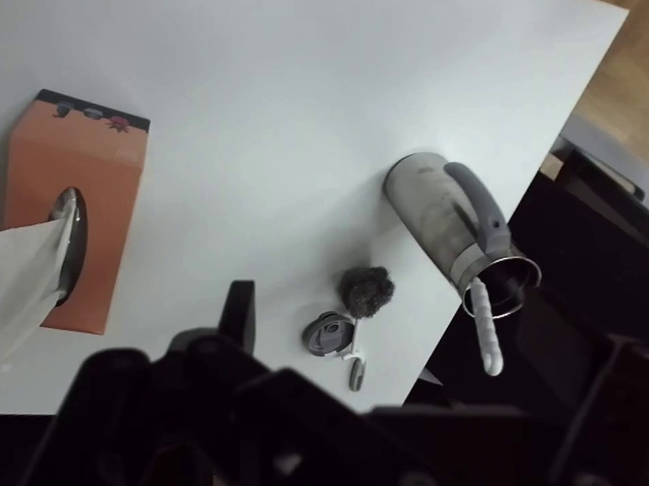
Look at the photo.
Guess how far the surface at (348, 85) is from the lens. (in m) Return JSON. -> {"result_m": 0.600}
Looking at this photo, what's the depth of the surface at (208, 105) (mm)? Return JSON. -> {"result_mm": 573}
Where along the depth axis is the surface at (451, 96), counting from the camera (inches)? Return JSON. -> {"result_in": 25.2}
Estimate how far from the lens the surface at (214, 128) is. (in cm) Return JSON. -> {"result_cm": 59.1}
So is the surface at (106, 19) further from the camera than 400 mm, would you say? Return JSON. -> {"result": true}
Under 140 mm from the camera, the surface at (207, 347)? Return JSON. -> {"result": true}
